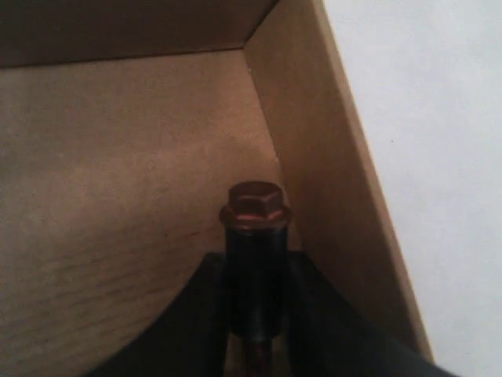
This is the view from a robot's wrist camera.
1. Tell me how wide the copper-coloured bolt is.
1.7 centimeters
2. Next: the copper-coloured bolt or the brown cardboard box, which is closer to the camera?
The copper-coloured bolt
